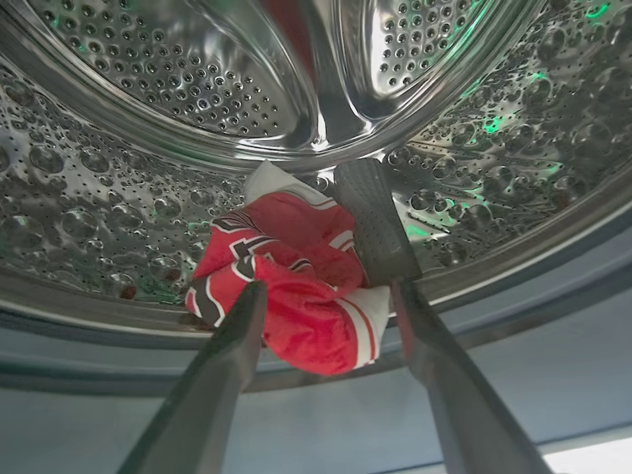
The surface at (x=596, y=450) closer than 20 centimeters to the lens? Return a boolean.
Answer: true
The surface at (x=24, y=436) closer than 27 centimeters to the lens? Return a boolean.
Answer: true
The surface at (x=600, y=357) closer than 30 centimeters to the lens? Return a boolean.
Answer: true
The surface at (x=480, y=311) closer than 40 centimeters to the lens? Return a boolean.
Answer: true
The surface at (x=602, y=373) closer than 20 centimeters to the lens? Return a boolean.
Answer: true
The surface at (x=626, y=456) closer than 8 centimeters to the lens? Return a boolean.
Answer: false
